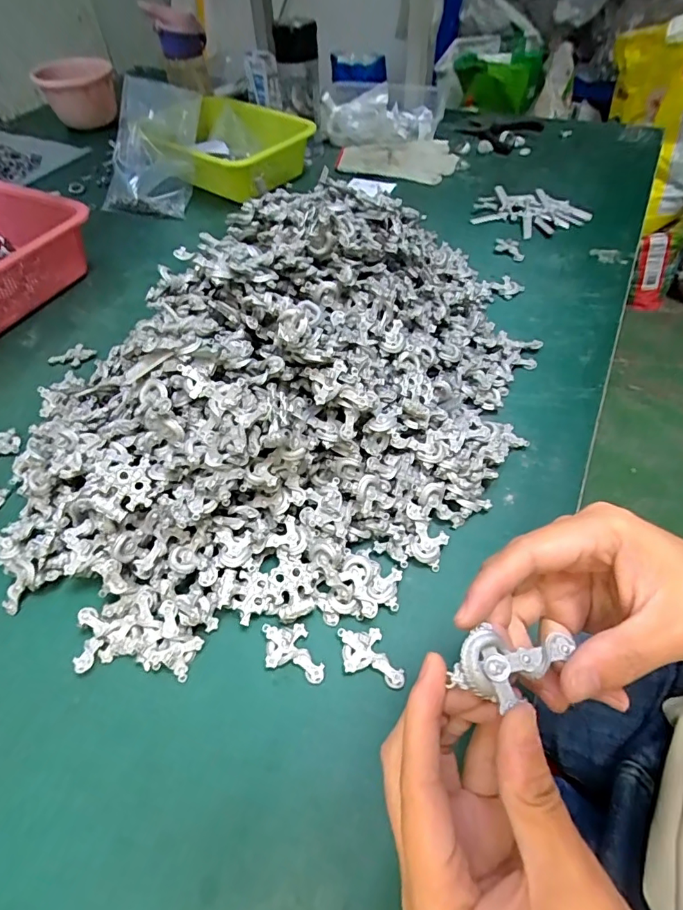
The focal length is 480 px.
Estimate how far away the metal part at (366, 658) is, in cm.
31.8
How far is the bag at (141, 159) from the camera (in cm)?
72.3
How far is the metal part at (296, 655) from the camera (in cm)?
32.2
